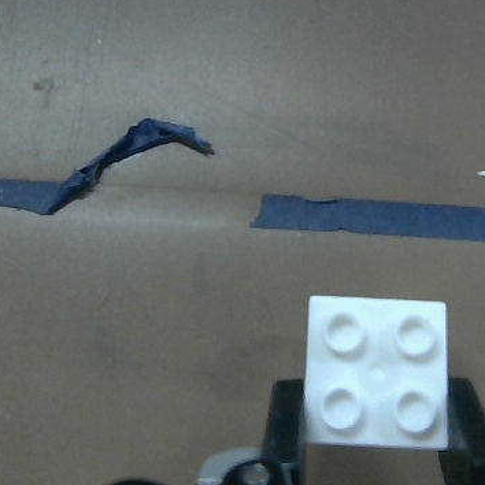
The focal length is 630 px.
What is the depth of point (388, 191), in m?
0.187
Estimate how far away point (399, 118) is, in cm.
19.4
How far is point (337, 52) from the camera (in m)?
0.199
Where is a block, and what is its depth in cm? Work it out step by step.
Position in the image: (374, 381)
Endpoints: (374, 446), (381, 299)
Size in the image = sqrt((381 - 374)^2 + (446 - 299)^2) = 147 px
Physical size ≈ 3.2 cm
Depth = focal length * physical size / size in the image = 630 * 3.2 / 147 = 13.7 cm
